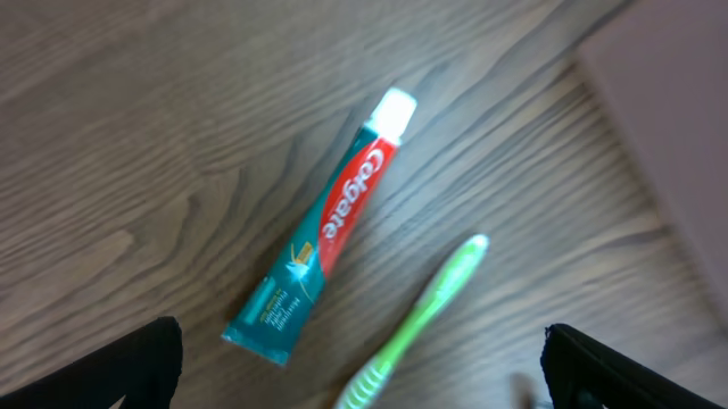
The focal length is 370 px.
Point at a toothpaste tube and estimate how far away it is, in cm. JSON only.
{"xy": [264, 330], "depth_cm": 18.3}
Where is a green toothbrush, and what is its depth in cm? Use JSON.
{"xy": [362, 390], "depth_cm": 18.4}
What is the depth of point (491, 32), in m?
0.191
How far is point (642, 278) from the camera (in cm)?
19.3
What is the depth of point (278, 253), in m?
0.192
